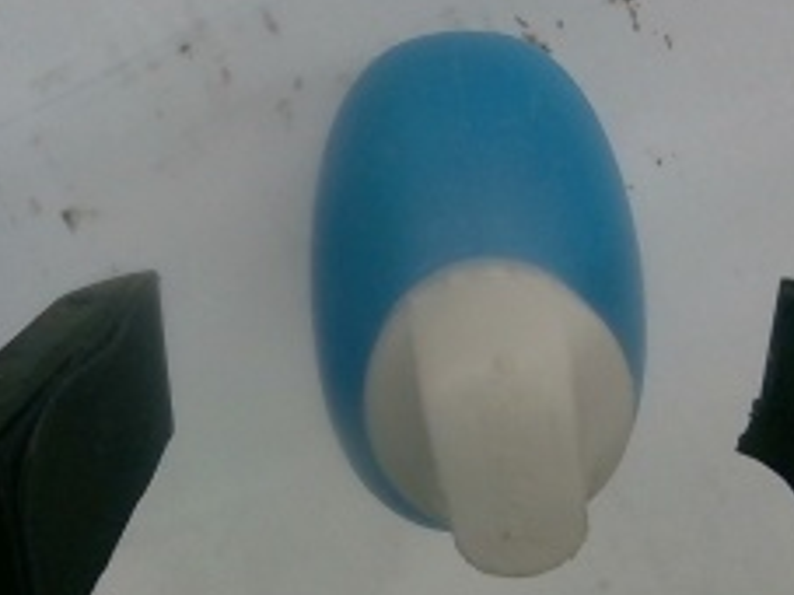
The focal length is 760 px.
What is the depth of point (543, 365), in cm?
8.5
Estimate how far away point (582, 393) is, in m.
0.09
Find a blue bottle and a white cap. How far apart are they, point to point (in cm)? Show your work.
Blue bottle: pixel (473, 236), depth ≈ 10.3 cm
White cap: pixel (501, 386), depth ≈ 8.4 cm
Difference across the image ≈ 1.7 cm
Depth difference = 10.3 − 8.4 = 1.9 cm
Straight-line distance = √(difference across the image² + depth difference²) = √(1.7² + 1.9²) = 2.5 cm
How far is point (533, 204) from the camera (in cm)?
10.7
